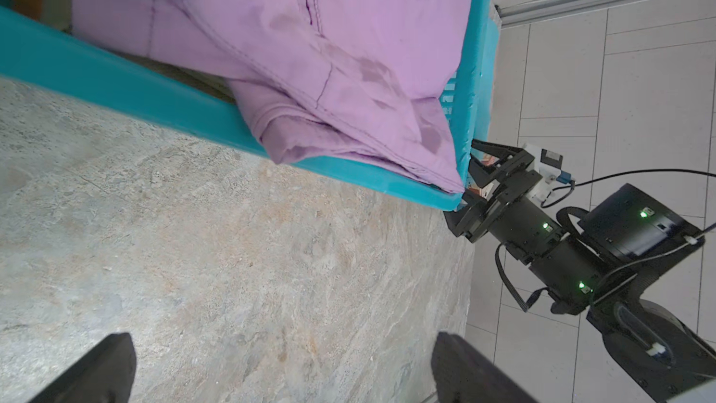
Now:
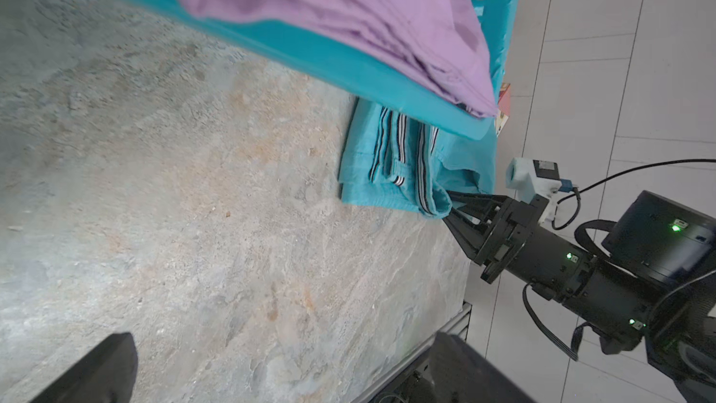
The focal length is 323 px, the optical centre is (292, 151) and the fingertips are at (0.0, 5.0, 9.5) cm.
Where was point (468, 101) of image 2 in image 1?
[437, 183]
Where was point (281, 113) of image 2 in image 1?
[294, 183]
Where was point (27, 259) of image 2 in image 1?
[111, 292]
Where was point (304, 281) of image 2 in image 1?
[309, 327]
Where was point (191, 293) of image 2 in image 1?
[219, 330]
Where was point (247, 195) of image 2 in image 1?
[266, 249]
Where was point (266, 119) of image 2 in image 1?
[283, 187]
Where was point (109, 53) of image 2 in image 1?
[179, 143]
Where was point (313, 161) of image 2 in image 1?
[319, 221]
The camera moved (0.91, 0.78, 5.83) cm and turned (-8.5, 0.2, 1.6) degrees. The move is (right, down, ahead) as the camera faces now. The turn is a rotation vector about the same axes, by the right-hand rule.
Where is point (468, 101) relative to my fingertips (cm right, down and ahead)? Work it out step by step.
Match in image 1: (437, 183)
Lens distortion: small
Corrected for the turn = (437, 183) rotated by (8.5, -0.2, -1.6) degrees = (435, 131)
Shift in x = 435 - 468 = -33 px
Pixels from centre = 435 - 292 = 143 px
Depth = (focal length × move right - pixels from centre × move ahead) / shift = (323 × 0.91 - 143 × 5.83) / (-33) = (293.93 - 833.69) / (-33) = -539.76 / (-33) = 16.4 cm
Right of the camera ≈ 9.0 cm
Down from the camera ≈ -2.4 cm
From the fingertips = (right, down, depth) - fingertips = (9.0, -2.4, 16.4) - (0.0, 5.0, 9.5) = (9.0, -7.4, 6.9) cm
Would closing now pinch that exact spot? no
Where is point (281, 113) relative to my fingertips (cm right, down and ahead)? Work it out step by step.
Match in image 1: (294, 183)
Lens distortion: small, but non-square pixels can throw off triangulation
Depth by eye ≈ 22.8 cm
Right of the camera ≈ -0.8 cm
Down from the camera ≈ -2.5 cm
From the fingertips = (right, down, depth) - fingertips = (-0.8, -2.5, 22.8) - (0.0, 5.0, 9.5) = (-0.8, -7.5, 13.3) cm
Would closing now pinch that exact spot? no
